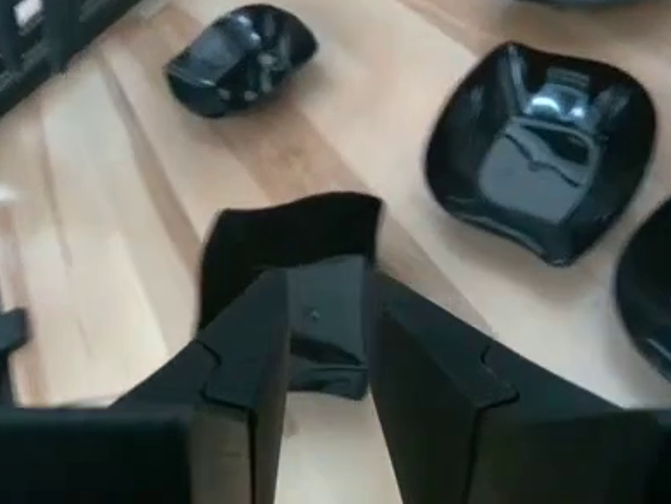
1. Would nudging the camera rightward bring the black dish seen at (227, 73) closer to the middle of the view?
no
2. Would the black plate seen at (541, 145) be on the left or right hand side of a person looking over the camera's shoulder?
right
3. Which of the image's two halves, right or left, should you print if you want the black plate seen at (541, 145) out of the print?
left
